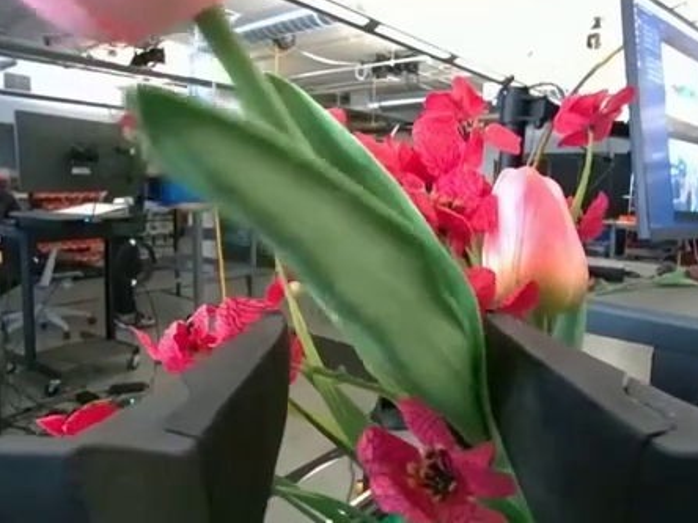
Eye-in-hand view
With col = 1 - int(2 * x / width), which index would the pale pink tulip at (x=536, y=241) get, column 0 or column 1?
column 0
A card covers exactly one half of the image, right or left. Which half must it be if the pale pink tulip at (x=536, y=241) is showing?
left
